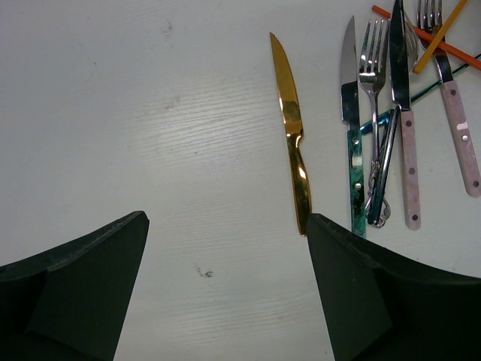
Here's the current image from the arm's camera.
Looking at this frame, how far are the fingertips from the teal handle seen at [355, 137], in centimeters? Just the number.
20.2
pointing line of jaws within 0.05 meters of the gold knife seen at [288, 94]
Nope.
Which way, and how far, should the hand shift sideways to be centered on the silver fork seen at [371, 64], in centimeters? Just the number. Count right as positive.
14.1
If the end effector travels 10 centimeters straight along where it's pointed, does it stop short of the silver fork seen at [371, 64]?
Yep.
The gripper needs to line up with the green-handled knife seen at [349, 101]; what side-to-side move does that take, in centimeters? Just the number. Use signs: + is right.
11.9
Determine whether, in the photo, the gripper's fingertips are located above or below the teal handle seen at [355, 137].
Below.
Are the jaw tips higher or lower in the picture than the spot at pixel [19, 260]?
Higher.
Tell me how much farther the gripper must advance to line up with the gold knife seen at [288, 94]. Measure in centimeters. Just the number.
18.7
